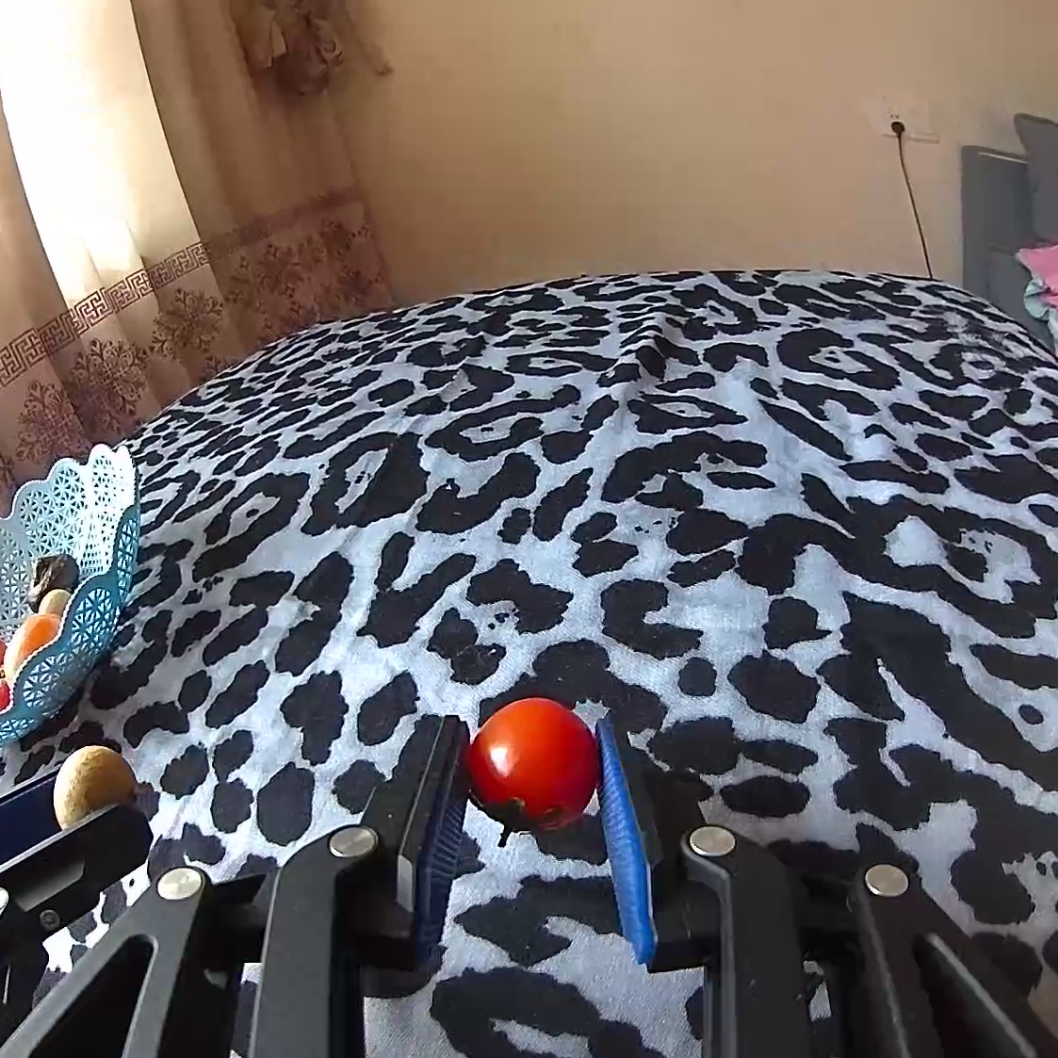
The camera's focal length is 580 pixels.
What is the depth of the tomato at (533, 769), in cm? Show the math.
Actual size ≈ 2.7 cm
Edges: (513, 701), (551, 828)
Size in pixels = √((551 - 513)² + (828 - 701)²) = 133 px
Depth = focal length · actual size / size in pixels = 580 · 2.7 / 133 = 11.8 cm
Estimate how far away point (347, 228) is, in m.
1.36
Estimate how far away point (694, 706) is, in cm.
15.8
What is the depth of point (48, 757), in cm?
19.3
